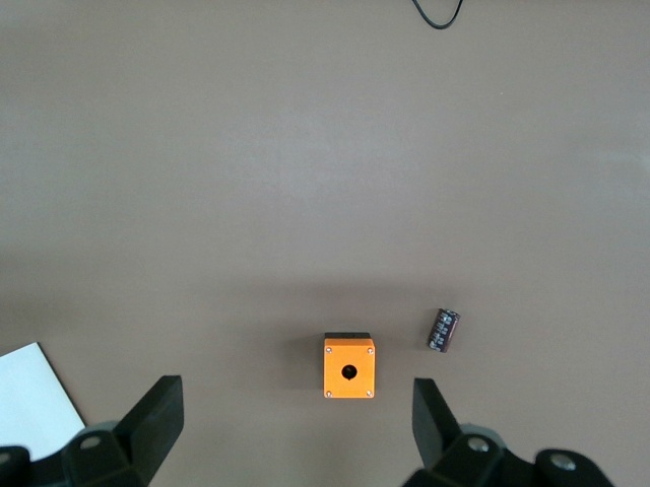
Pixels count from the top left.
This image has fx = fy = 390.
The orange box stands 60 mm high.
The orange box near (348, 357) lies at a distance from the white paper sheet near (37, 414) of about 457 mm.
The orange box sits 562 mm from the camera.
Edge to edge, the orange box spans 71 mm.
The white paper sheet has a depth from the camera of 561 mm.
